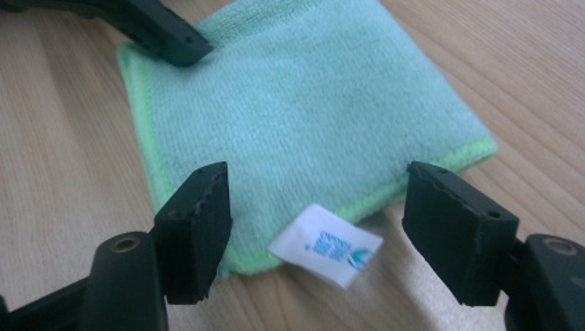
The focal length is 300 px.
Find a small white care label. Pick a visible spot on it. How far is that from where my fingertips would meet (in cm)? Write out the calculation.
Where the fingertips would meet: at (315, 182), depth ≈ 11.2 cm
Small white care label: at (319, 244), depth ≈ 9.1 cm
Ahead = object depth - fingertip depth = 9.1 - 11.2 = -2.1 cm
Right of the fingertips ≈ -0.1 cm
Down from the fingertips ≈ 1.8 cm
Distance = √(ahead² + right² + down²) = √((-2.1)² + (-0.1)² + 1.8²) = 2.8 cm
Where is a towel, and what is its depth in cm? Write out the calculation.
Pixel: (318, 102)
Opposite edges: (148, 181), (415, 44)
Size in pixels = √((415 - 148)² + (181 - 44)²) = 300 px
Actual size ≈ 11.8 cm
Distance from the camera = focal length × actual size / size in pixels = 300 × 11.8 / 300 = 11.8 cm
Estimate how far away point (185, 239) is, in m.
0.07
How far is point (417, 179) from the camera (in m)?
0.09
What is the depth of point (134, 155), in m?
0.14
